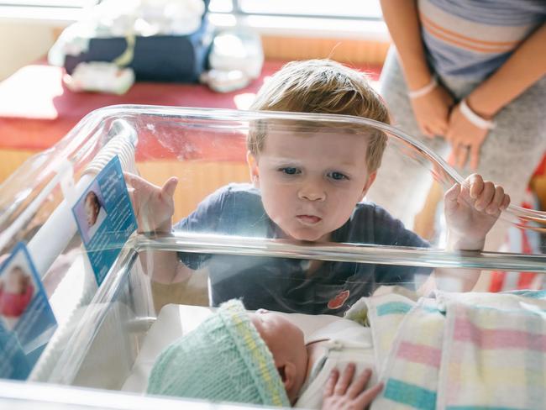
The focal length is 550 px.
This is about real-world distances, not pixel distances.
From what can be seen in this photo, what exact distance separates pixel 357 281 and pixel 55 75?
1.53 m

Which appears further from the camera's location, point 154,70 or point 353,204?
point 154,70

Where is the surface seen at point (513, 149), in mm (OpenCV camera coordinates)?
(388, -90, 886)

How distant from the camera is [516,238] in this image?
65cm

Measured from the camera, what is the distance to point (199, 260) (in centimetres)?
67

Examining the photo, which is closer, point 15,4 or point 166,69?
point 166,69

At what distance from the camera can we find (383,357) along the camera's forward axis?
0.53m

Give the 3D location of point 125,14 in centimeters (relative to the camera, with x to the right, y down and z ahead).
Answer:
(-46, -59, 171)

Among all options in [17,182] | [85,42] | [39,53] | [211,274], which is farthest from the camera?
[39,53]

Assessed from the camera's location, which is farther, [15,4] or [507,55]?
[15,4]

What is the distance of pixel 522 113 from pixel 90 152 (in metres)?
0.65

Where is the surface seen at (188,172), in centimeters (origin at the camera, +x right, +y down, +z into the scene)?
(-11, -4, 69)

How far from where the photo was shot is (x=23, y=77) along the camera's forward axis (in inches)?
71.3

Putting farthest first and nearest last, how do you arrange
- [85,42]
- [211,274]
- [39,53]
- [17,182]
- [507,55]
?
[39,53], [85,42], [507,55], [211,274], [17,182]

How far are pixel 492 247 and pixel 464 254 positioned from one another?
37 mm

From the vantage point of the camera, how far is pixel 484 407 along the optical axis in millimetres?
470

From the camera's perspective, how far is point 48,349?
1.57ft

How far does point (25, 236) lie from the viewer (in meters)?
0.50

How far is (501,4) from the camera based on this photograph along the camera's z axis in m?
0.79

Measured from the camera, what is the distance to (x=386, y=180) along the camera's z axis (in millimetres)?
727

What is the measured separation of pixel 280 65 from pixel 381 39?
37cm

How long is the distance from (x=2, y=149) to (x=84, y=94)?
0.29 metres

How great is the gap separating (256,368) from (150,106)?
37 cm
